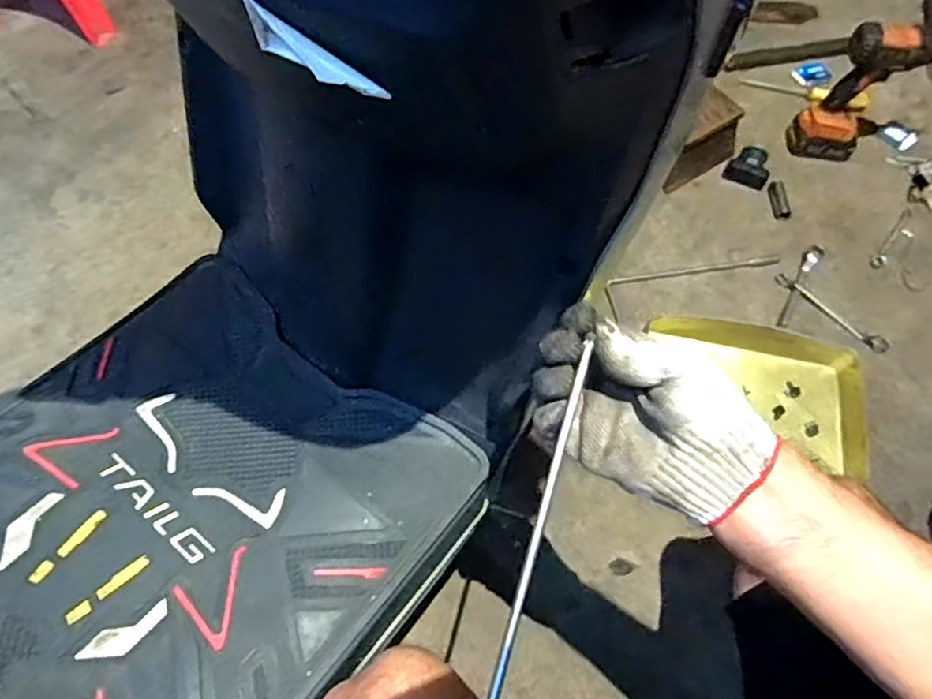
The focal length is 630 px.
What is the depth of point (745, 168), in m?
1.12
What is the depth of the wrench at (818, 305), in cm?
100.2
